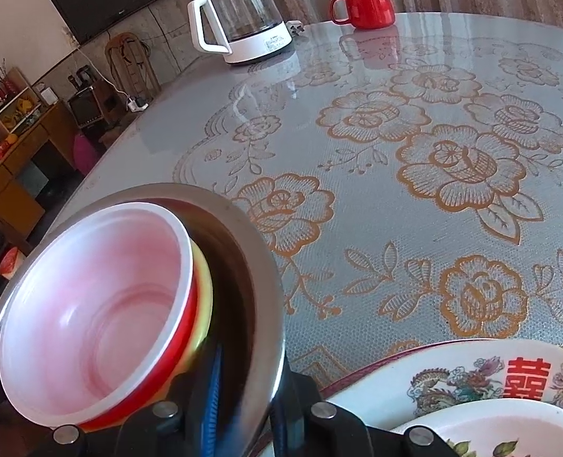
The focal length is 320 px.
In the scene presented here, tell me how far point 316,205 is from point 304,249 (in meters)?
0.041

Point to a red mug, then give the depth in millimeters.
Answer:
(366, 5), 473 millimeters

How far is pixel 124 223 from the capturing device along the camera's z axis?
144 millimetres

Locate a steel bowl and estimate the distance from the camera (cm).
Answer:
(250, 262), 11.5 cm

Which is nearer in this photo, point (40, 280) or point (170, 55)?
point (40, 280)

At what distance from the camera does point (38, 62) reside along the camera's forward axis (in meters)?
1.927

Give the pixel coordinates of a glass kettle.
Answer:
[239, 21]

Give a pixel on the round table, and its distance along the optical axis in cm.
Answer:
(460, 157), 22.8 cm

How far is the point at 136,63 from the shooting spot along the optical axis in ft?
6.066

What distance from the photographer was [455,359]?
0.101m

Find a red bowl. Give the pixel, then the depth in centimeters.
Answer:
(103, 310), 15.1 centimeters

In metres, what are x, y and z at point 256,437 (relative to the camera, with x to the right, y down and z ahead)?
(-0.006, 0.060, 0.079)

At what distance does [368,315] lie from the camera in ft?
0.552

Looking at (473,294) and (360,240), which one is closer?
(473,294)

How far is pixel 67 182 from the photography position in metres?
2.431

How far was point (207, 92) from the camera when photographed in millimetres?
487

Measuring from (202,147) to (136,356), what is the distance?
0.899ft

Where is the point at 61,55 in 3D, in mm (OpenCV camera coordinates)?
(-1684, -1467, 1875)

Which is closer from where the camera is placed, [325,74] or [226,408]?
[226,408]

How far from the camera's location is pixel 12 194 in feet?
6.139

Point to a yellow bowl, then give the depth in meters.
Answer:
[204, 299], 0.108 meters

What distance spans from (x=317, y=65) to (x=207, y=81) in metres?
0.214

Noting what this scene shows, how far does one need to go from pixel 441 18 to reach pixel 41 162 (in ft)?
10.345
